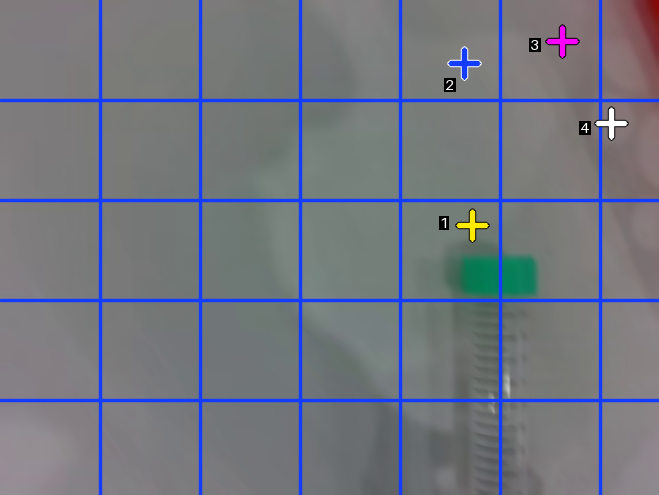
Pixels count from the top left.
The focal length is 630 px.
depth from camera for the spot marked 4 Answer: 20.2 centimetres.
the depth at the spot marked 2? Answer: 19.0 centimetres.
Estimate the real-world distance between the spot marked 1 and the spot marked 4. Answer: 5.8 centimetres.
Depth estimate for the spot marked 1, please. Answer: 19.1 centimetres.
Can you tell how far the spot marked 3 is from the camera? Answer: 19.8 centimetres.
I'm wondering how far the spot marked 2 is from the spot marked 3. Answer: 3.4 centimetres.
